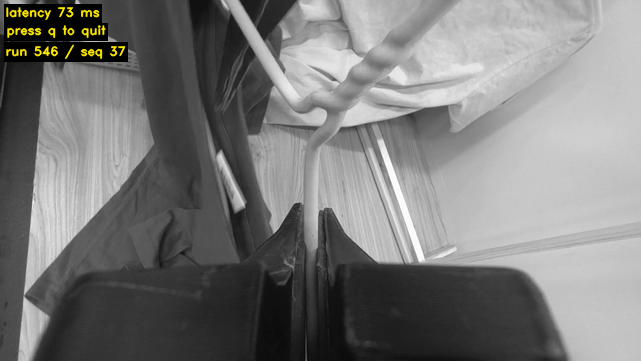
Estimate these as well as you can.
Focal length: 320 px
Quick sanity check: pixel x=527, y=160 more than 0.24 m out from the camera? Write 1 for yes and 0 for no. 1
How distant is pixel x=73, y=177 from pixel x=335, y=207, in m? 0.383
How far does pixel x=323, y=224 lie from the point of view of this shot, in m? 0.120
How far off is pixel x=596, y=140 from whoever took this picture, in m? 0.494
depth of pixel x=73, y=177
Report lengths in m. 0.388
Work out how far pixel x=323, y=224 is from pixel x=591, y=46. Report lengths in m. 0.614
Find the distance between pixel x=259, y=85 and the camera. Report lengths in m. 0.448
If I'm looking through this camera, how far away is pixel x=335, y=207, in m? 0.578
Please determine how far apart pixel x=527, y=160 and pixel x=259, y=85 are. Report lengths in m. 0.486
